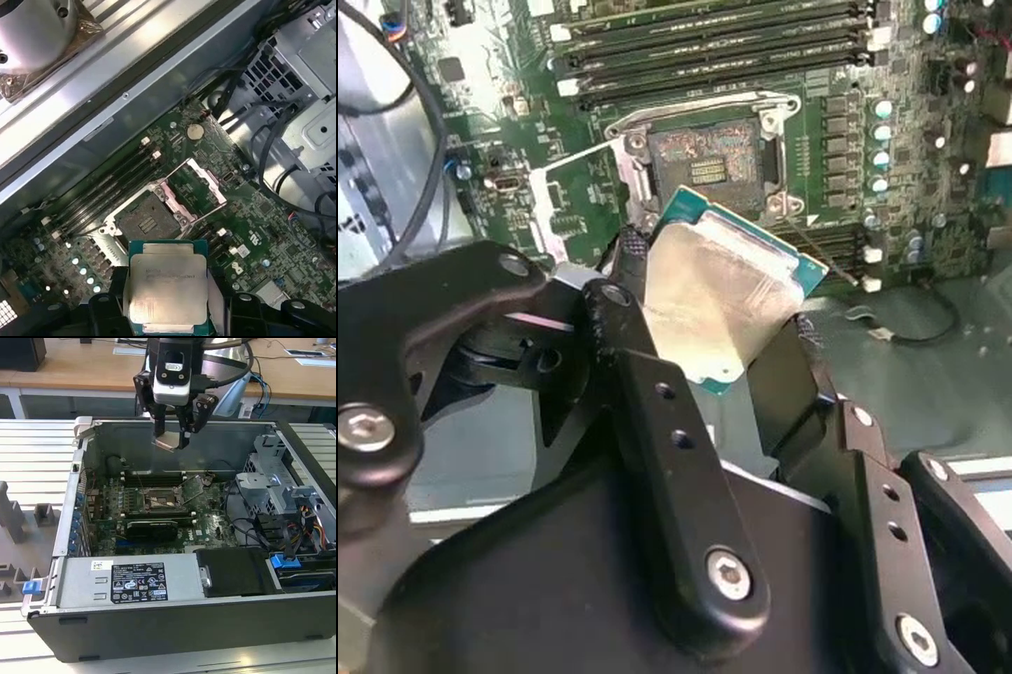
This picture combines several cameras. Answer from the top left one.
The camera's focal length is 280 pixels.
<question>distance camera the metal drive cage at (322, 119)
Answer in a sentence.</question>
<answer>It's 26.3 centimetres away.</answer>
<question>distance camera the spot at (184, 188)
Answer in a sentence.</question>
<answer>It's 33.4 centimetres away.</answer>
<question>distance camera the spot at (270, 77)
Answer in a sentence.</question>
<answer>It's 30.7 centimetres away.</answer>
<question>distance camera the spot at (201, 108)
Answer in a sentence.</question>
<answer>It's 34.3 centimetres away.</answer>
<question>distance camera the spot at (32, 301)
Answer in a sentence.</question>
<answer>It's 30.4 centimetres away.</answer>
<question>distance camera the spot at (118, 225)
Answer in a sentence.</question>
<answer>It's 32.3 centimetres away.</answer>
<question>farther from camera: the spot at (287, 43) or the spot at (2, 180)? Answer in a sentence.</question>
<answer>The spot at (287, 43) sits farther back.</answer>
